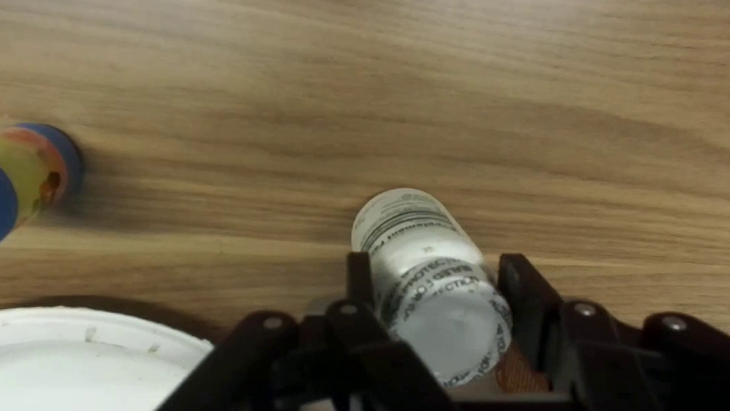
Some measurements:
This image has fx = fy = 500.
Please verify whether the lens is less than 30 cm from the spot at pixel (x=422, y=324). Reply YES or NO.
YES
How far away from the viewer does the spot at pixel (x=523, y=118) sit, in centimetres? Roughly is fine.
Approximately 22 cm
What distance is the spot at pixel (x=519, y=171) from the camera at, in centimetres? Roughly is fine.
Approximately 23 cm
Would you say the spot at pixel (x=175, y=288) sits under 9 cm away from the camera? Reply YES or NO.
NO
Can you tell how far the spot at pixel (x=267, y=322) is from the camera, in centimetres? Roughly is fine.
Approximately 11 cm
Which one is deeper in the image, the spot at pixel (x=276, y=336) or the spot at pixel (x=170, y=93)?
The spot at pixel (x=170, y=93)
